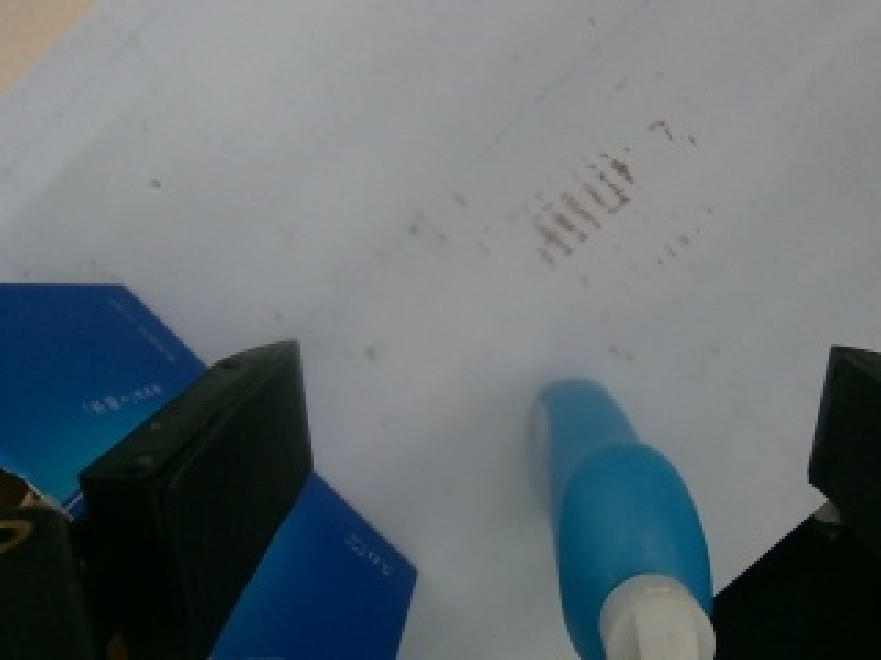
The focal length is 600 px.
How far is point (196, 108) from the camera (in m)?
0.34
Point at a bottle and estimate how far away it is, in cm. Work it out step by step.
Location: (629, 537)
Opposite edges: (553, 533), (695, 510)
Size in the image = √((695 − 553)² + (533 − 510)²) = 144 px
Real size ≈ 5.0 cm
Depth = focal length × real size ÷ size in the image = 600 × 5.0 ÷ 144 = 20.8 cm
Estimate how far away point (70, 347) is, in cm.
25.9
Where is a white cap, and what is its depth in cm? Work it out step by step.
Location: (653, 622)
Opposite edges: (601, 617), (706, 617)
Size in the image = 706 − 601 = 105 px
Real size ≈ 3.1 cm
Depth = focal length × real size ÷ size in the image = 600 × 3.1 ÷ 105 = 17.7 cm
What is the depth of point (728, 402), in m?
0.36
